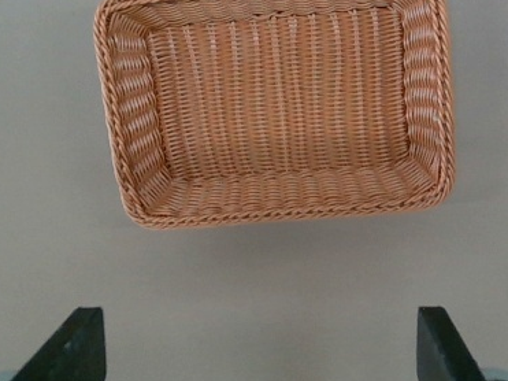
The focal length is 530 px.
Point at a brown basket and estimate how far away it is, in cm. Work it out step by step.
Pixel: (274, 97)
Endpoints: (106, 111), (450, 84)
Span in the image = √((450 - 106)² + (111 - 84)²) = 345 px
True span ≈ 34.1 cm
Depth = focal length · true span / span in the image = 530 · 34.1 / 345 = 52.4 cm
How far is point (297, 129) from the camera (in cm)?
58.7
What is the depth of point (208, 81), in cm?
57.8
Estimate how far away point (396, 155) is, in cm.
59.1
